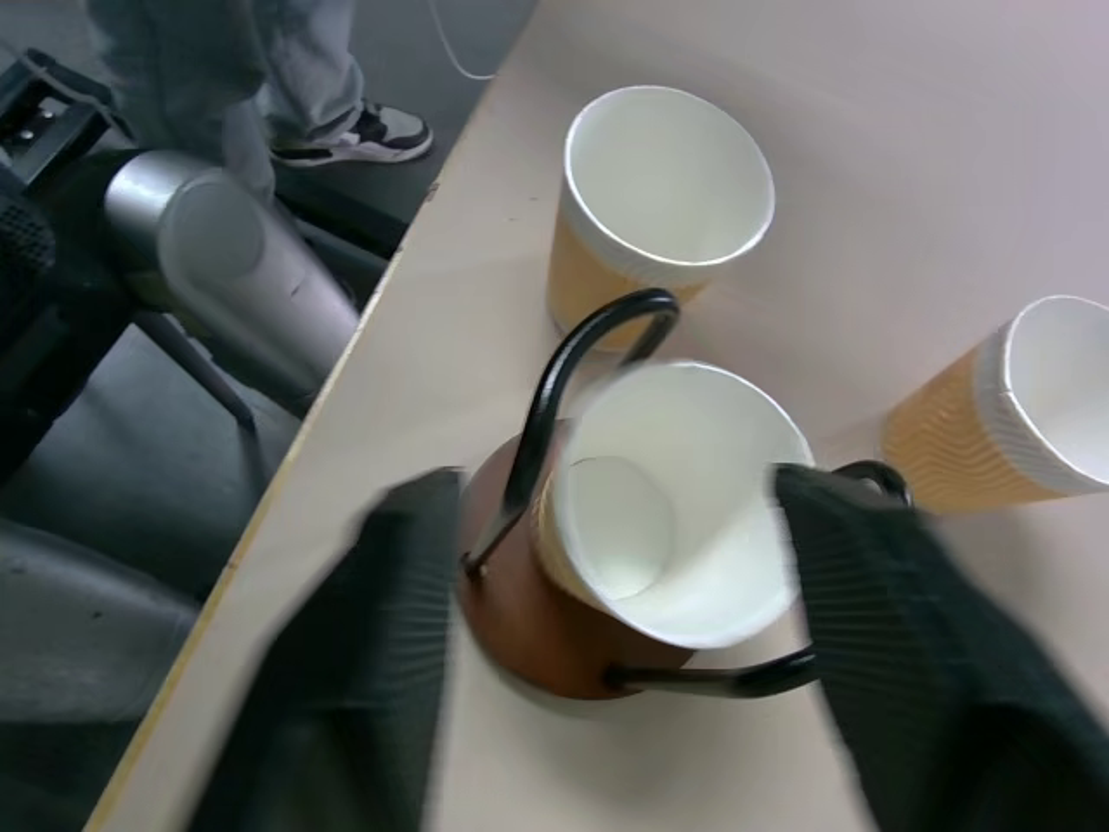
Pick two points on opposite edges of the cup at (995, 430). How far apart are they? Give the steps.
Real span: about 6.9 cm
Edges: (995, 331), (995, 507)
Span in pixels = 507 - 331 = 176 px
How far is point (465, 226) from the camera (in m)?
0.306
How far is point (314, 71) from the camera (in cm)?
94.3
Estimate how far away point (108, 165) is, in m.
0.385
